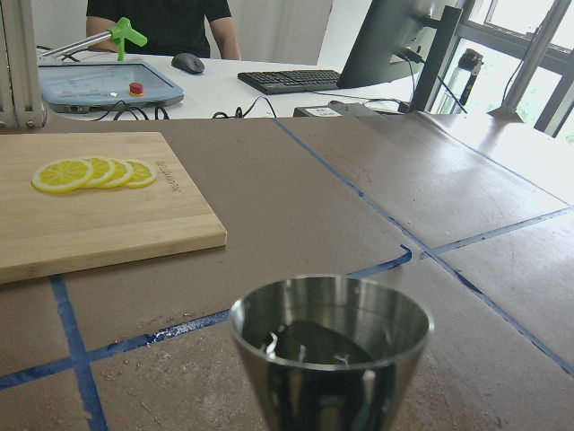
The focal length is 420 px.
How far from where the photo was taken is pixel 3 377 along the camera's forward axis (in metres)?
0.28

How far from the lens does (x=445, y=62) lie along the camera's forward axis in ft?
3.43

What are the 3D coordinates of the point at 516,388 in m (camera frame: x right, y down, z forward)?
(0.201, 0.150, 0.365)

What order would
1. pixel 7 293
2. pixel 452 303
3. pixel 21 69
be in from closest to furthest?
1. pixel 7 293
2. pixel 452 303
3. pixel 21 69

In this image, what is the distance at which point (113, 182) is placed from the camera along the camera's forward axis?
0.44 m

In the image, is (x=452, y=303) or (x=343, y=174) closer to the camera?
(x=452, y=303)

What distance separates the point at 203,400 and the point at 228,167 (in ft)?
1.14

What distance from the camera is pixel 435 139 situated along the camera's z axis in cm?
87.5

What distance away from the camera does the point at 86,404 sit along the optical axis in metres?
0.27

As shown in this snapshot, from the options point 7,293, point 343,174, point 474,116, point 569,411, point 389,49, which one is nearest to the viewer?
point 7,293

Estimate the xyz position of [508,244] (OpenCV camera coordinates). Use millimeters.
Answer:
(306, 37, 575)

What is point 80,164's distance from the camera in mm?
449

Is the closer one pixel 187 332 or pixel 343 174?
pixel 187 332

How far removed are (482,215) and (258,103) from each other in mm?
679

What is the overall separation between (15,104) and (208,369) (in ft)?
1.39

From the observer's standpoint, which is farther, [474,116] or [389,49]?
[474,116]

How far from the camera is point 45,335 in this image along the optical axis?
307 millimetres

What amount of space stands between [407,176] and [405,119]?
1.008 ft

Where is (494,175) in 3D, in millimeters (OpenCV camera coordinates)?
(389, -79, 784)

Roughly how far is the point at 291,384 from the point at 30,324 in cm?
28.7

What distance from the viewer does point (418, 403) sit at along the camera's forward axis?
330 millimetres

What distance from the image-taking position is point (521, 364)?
0.39 meters

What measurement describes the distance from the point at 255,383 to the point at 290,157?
55.5 cm
